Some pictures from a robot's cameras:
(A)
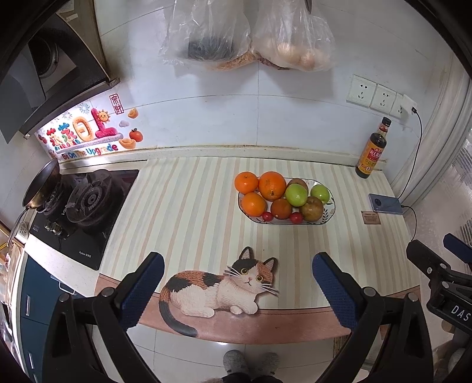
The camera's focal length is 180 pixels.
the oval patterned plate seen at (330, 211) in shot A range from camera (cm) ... 45.4
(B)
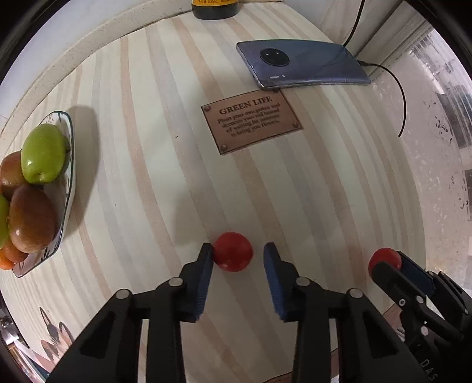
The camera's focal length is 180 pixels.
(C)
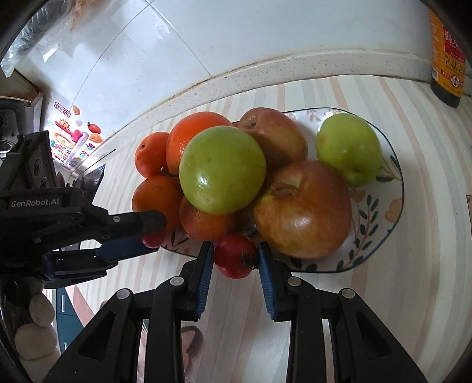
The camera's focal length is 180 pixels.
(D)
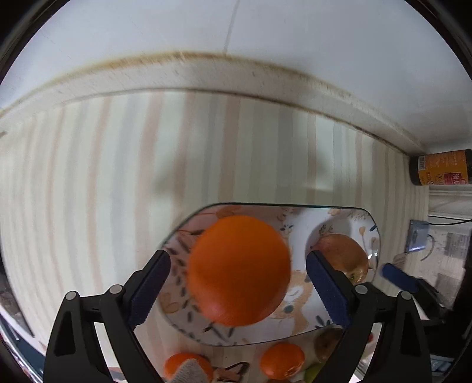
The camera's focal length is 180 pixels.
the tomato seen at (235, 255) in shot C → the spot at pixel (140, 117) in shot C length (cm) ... 42.4
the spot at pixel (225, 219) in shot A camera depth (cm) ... 48.0
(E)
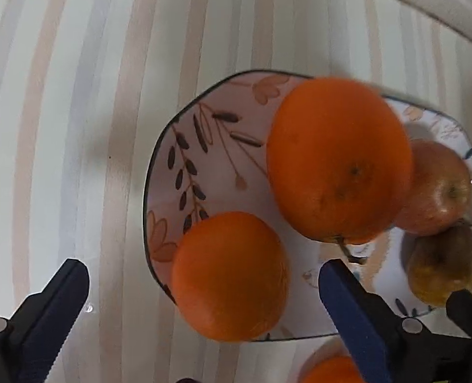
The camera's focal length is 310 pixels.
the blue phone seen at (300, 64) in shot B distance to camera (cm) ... 13.6
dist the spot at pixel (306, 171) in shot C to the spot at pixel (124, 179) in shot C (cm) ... 38.9
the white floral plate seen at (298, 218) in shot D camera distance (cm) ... 16.9
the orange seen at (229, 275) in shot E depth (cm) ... 12.4
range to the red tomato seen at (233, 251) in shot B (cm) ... 11.0
